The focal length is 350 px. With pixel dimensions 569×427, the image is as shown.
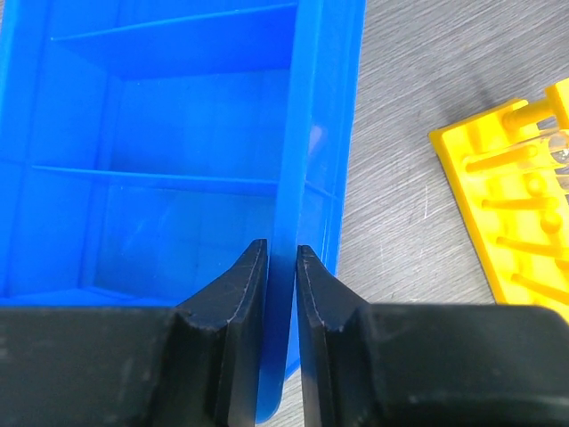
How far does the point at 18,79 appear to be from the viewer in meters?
0.205

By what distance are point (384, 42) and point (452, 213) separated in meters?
0.153

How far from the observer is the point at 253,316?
8.7cm

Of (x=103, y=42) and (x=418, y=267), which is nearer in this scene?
(x=103, y=42)

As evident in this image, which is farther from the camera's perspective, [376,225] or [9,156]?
[376,225]

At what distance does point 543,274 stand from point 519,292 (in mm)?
23

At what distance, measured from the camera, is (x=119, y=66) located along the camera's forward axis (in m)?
0.236

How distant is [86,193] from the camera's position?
246mm

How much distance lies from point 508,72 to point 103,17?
1.037 feet

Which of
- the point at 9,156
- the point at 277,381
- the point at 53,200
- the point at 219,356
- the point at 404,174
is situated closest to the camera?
the point at 219,356

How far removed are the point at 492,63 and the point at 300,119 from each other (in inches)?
9.57

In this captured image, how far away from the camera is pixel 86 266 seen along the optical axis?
0.820ft

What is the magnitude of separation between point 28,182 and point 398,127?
0.268m

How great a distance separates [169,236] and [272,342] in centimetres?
12.9

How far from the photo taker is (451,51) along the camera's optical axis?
0.937 feet

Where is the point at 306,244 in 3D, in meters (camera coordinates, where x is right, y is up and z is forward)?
(0.009, -0.013, 0.148)

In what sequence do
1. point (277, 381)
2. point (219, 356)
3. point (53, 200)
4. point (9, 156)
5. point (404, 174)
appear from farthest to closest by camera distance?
point (404, 174) → point (53, 200) → point (9, 156) → point (277, 381) → point (219, 356)

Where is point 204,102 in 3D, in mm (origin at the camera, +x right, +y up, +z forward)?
(-53, 72, 228)

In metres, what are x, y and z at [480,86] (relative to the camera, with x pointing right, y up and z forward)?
(0.163, 0.106, 0.286)

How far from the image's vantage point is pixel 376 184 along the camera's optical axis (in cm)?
28.8

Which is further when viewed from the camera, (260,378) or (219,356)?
(260,378)

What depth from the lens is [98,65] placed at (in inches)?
9.50

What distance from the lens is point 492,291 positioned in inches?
11.30
